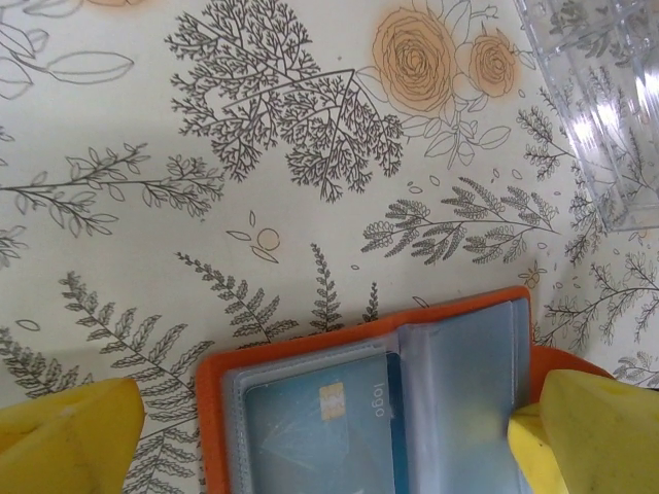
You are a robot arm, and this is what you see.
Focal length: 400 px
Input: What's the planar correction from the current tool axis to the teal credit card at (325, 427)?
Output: left 0.4 cm / down 3.6 cm
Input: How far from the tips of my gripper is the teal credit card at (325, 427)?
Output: 4.2 cm
